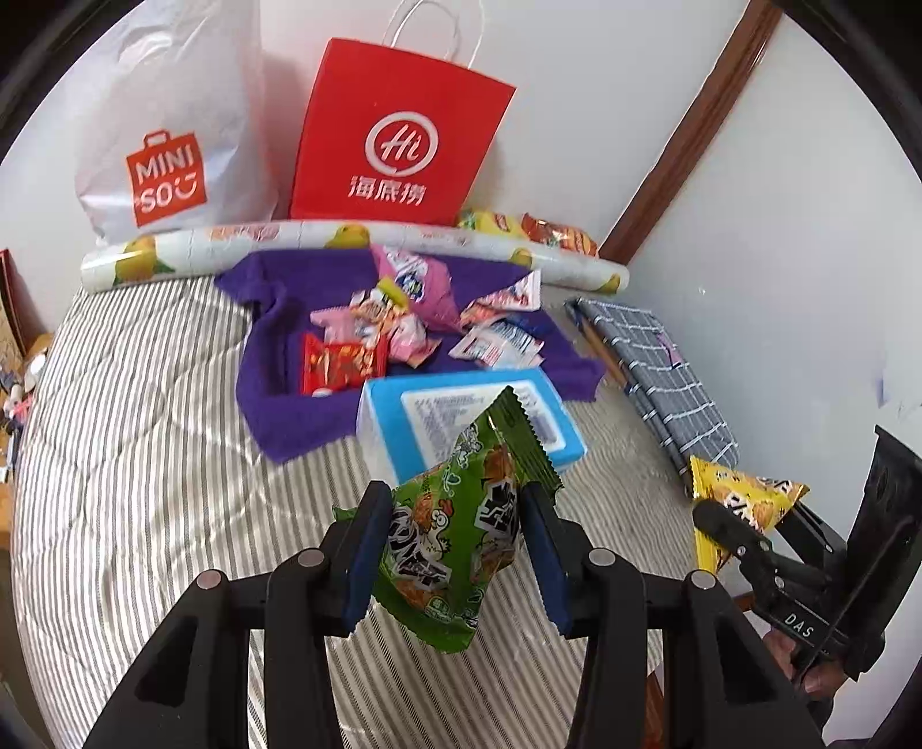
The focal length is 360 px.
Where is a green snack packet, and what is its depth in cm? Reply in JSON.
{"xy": [453, 534], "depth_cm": 10.9}
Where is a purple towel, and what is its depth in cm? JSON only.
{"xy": [280, 305], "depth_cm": 27.0}
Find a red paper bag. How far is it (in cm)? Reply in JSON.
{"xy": [398, 133], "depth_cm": 31.0}
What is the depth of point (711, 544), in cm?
14.9
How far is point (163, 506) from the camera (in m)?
0.171
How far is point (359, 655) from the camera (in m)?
0.168
